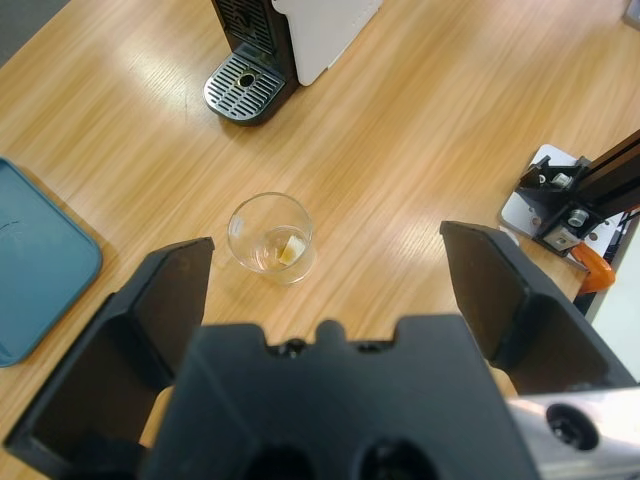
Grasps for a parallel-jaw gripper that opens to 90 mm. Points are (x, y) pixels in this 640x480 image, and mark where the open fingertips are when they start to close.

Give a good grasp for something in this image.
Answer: [[232, 266], [311, 210]]

